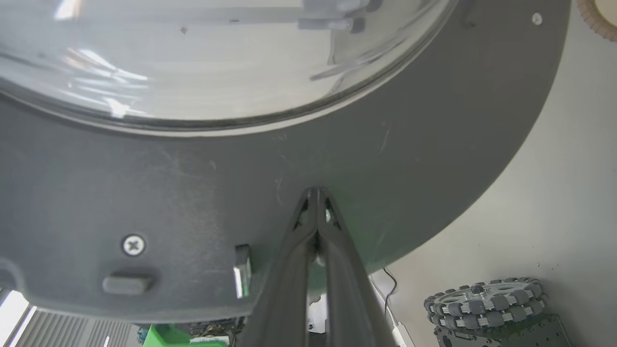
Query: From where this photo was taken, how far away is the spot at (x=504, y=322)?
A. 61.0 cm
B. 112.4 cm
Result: A
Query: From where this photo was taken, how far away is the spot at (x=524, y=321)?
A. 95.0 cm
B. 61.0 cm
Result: B
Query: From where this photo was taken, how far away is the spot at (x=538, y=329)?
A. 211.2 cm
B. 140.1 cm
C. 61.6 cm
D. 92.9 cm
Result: C
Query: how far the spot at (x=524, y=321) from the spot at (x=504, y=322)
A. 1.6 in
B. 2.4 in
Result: B
